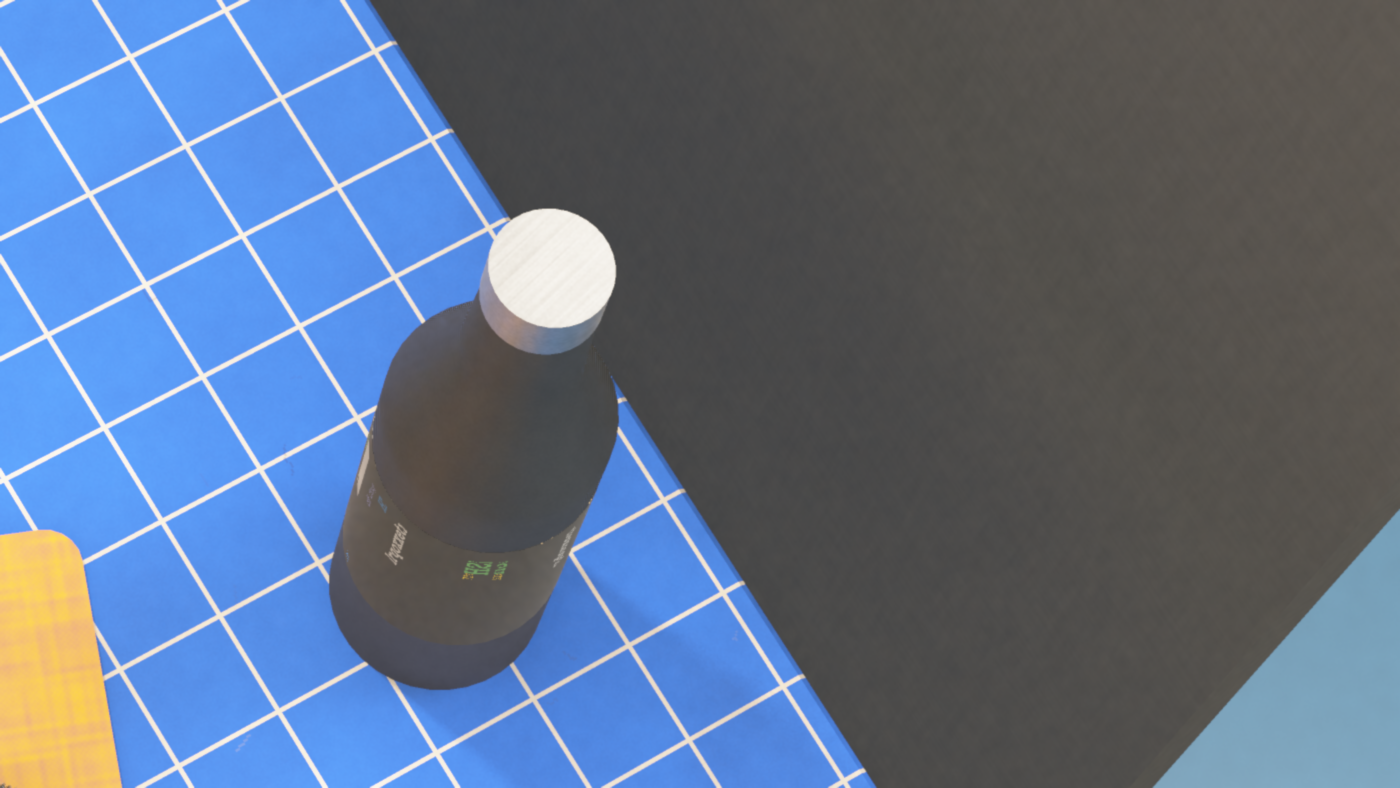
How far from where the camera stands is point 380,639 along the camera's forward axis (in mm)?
1312

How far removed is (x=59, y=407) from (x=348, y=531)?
0.106 meters

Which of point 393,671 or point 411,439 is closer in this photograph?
point 411,439

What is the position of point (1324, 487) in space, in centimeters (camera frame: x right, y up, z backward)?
(17.1, -2.6, -133.4)

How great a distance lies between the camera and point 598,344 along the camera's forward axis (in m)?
1.806

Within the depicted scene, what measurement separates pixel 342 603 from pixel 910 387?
295mm

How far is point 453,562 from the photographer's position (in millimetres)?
1239

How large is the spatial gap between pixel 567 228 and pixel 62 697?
25.7 cm

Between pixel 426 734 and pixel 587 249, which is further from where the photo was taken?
pixel 426 734

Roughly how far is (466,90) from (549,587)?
1.765ft

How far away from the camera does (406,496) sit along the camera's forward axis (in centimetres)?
121.9

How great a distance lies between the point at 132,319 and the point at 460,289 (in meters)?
0.093

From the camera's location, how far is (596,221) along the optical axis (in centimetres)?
174.4

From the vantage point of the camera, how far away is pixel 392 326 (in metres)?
1.372

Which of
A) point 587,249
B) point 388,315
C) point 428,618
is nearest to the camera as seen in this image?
point 587,249

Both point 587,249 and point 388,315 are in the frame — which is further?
point 388,315

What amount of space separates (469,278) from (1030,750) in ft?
1.089

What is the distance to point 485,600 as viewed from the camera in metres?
1.265

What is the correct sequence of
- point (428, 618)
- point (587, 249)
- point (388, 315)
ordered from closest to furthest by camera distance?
point (587, 249) → point (428, 618) → point (388, 315)

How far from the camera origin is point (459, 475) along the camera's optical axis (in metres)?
1.198

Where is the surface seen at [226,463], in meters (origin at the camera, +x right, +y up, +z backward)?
(-0.131, -0.019, -1.349)

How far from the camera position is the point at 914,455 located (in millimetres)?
1584

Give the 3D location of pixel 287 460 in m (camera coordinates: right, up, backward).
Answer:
(-0.115, -0.018, -1.352)
